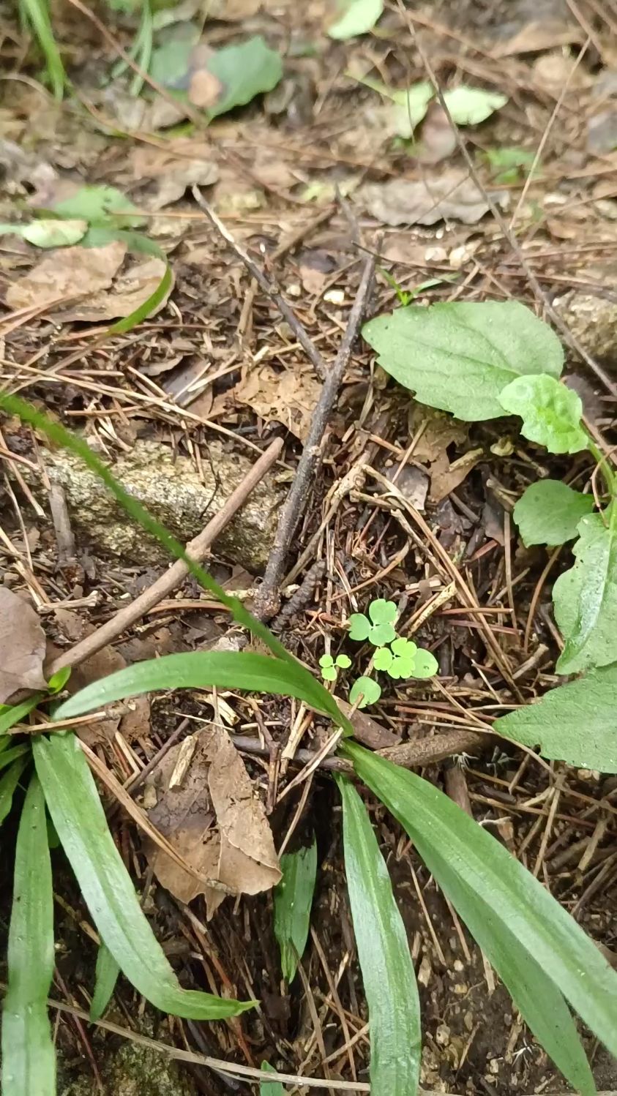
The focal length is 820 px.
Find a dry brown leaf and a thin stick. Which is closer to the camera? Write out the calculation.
Dry brown leaf: pixel (211, 823), depth ≈ 24.6 cm
Thin stick: pixel (311, 451), depth ≈ 27.2 cm
Depths: 24.6 < 27.2
Closer to the camera: dry brown leaf
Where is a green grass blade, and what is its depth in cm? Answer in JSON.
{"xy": [112, 882], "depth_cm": 22.2}
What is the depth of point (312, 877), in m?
0.26
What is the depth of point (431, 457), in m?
0.29
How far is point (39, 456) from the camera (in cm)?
27.5
